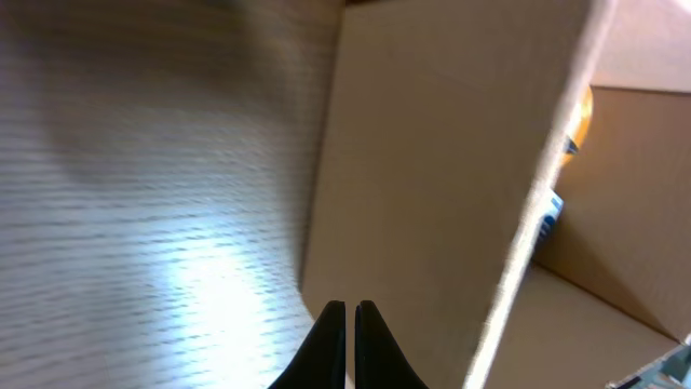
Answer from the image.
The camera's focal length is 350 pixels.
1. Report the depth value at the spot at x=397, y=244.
4.4 inches
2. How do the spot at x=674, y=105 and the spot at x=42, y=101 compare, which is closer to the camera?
the spot at x=42, y=101
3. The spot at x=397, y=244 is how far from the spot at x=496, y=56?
2.4 inches
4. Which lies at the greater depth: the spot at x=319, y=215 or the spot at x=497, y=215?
the spot at x=319, y=215
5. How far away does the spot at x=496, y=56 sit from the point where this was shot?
3.1 inches
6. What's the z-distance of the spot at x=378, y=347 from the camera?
2.6 inches
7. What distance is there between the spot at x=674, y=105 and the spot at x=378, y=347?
8.9 inches
